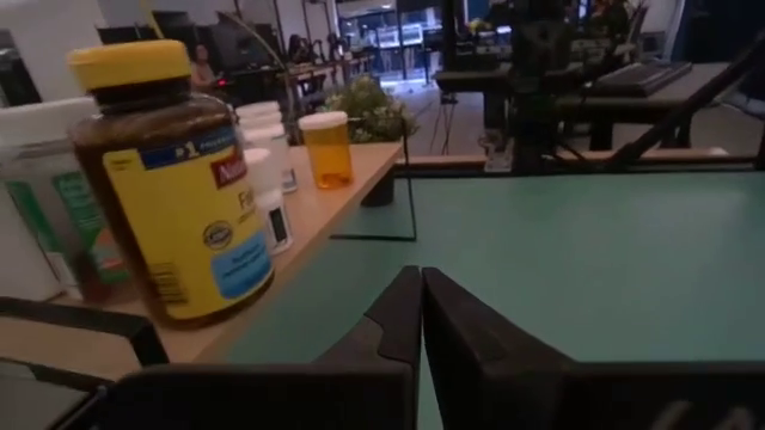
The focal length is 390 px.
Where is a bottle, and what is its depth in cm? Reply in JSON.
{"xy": [158, 149], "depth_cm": 16.4}
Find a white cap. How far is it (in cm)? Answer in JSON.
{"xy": [317, 121], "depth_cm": 35.7}
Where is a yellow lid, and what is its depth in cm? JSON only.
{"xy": [117, 65], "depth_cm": 15.8}
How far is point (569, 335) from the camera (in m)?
0.357
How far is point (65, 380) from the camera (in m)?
0.185
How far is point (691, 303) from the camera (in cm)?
37.0
